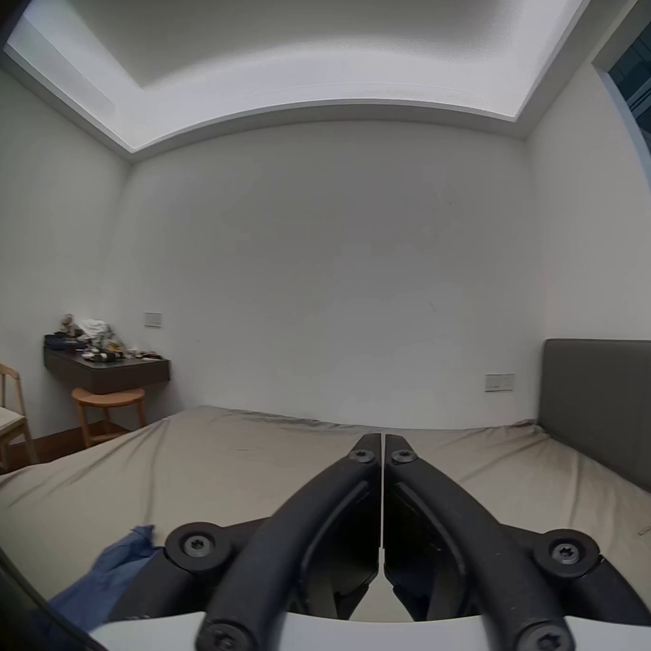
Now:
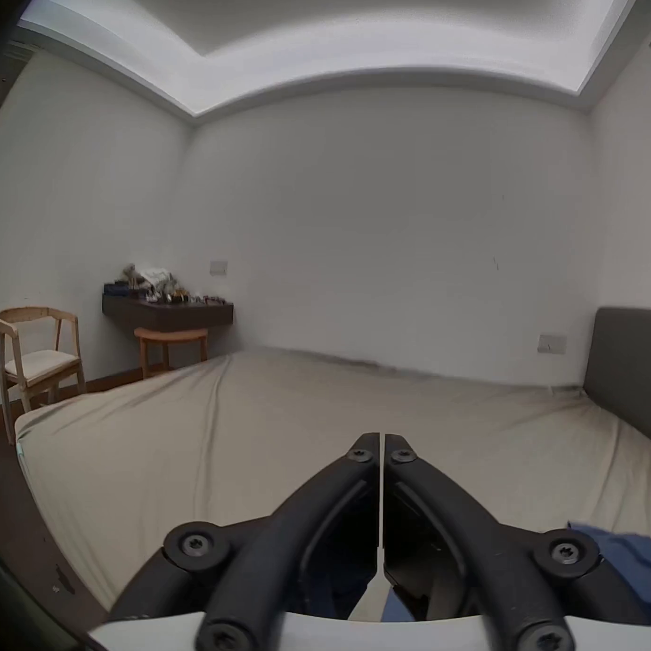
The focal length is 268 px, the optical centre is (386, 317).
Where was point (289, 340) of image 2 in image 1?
[227, 398]
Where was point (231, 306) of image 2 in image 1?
[167, 362]
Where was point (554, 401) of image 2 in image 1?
[508, 443]
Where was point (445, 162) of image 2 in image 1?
[378, 203]
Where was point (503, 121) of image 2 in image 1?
[439, 155]
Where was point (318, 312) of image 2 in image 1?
[253, 368]
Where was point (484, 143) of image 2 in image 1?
[418, 180]
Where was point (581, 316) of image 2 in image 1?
[527, 352]
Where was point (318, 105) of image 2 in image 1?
[252, 145]
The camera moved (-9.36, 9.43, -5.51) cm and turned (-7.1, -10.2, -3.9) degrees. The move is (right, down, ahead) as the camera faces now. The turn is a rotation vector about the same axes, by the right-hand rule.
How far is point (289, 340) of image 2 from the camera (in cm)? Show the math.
Same point in image 1: (227, 398)
Lens distortion: too large to triangulate
Depth ≈ 157.9 cm
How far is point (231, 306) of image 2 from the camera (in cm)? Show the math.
Same point in image 1: (167, 362)
Lens distortion: too large to triangulate
Depth ≈ 162.5 cm
